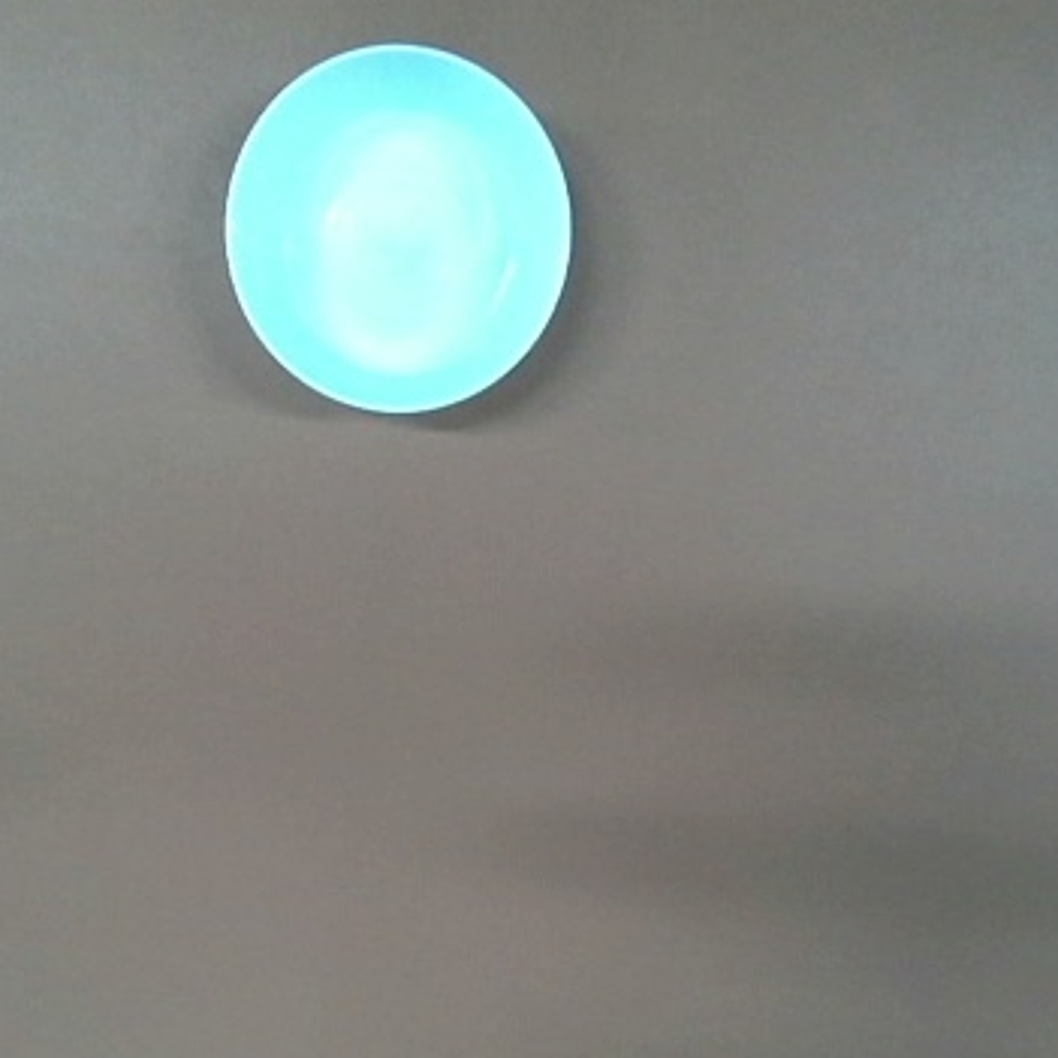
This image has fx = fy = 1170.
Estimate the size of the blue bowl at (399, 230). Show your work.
Actual size ~ 12.3 cm
Opposite edges: (399, 46), (399, 414)
Size in pixels = 414 - 46 = 368 px
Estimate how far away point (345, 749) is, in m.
0.49
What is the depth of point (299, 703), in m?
0.49
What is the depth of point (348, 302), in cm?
44.6
